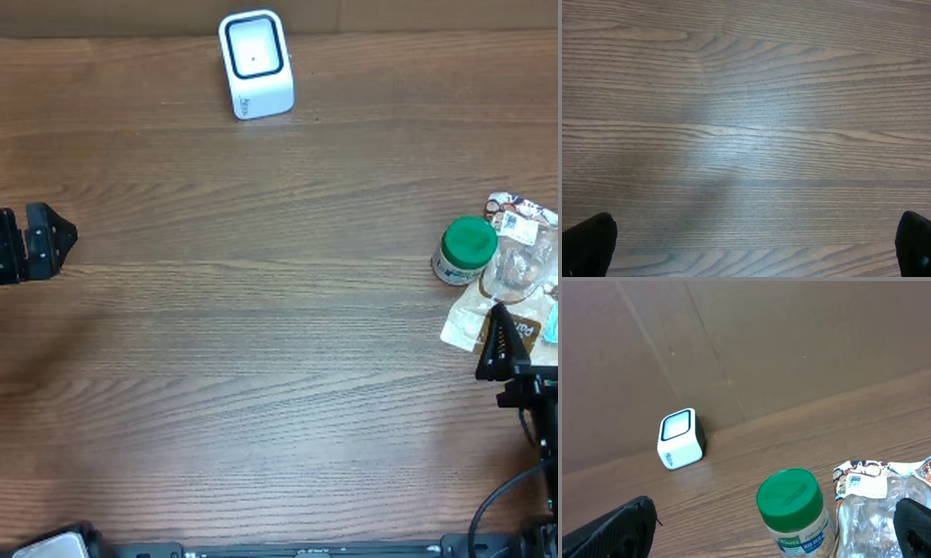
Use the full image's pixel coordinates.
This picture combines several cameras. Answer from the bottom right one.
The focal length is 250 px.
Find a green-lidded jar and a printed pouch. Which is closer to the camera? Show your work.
Green-lidded jar: at (791, 504), depth ≈ 23.2 cm
Printed pouch: at (895, 472), depth ≈ 29.8 cm
Depths: 23.2 < 29.8
Closer to the camera: green-lidded jar
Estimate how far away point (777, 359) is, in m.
0.578
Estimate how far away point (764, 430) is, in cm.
57.1
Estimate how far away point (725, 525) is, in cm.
35.3
